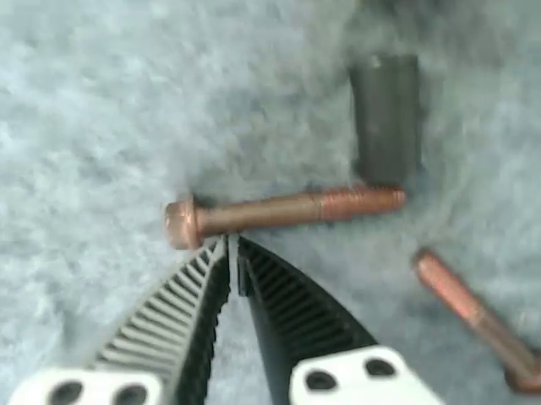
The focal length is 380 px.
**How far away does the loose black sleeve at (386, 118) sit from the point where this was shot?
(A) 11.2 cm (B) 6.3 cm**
A

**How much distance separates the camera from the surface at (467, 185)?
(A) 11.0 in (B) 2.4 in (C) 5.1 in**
C

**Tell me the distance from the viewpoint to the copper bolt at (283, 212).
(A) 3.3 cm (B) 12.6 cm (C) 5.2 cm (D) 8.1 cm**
B

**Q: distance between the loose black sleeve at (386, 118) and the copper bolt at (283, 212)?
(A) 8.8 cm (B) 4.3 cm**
B

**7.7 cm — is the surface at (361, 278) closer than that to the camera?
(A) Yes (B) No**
B

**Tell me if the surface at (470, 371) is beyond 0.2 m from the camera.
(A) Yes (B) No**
B

